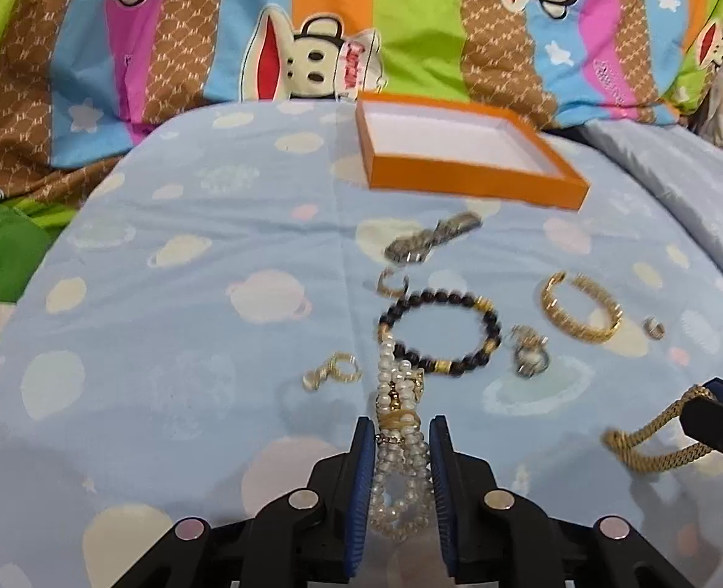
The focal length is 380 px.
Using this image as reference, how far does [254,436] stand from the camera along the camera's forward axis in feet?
0.500

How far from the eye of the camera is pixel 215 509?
127 mm

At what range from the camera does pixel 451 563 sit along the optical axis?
0.205ft

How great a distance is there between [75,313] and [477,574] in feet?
0.813

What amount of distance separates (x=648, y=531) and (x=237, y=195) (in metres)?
0.347

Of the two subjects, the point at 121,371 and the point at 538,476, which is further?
the point at 121,371

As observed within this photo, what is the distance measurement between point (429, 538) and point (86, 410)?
17.3cm

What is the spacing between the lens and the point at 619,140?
0.451 meters

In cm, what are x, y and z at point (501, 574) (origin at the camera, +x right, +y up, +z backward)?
(2.7, -5.7, -5.8)

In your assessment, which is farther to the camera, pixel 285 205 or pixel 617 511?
pixel 285 205

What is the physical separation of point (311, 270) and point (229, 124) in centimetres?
27.9

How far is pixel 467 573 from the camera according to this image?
60 millimetres

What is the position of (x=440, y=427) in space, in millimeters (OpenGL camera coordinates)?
(24, -40, -108)

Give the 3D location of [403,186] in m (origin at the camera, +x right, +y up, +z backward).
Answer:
(0.032, 0.087, -0.297)

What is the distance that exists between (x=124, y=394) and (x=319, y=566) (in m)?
0.146

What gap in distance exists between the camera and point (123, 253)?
0.757 feet

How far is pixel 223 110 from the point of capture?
0.433 metres

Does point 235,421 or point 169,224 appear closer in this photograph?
point 235,421

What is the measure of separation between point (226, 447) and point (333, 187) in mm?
216

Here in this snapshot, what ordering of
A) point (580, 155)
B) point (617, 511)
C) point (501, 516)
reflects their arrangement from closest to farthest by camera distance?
1. point (501, 516)
2. point (617, 511)
3. point (580, 155)

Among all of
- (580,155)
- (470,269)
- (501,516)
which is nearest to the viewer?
(501,516)

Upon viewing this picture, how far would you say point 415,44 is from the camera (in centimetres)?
49.8

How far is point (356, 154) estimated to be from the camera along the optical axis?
347mm
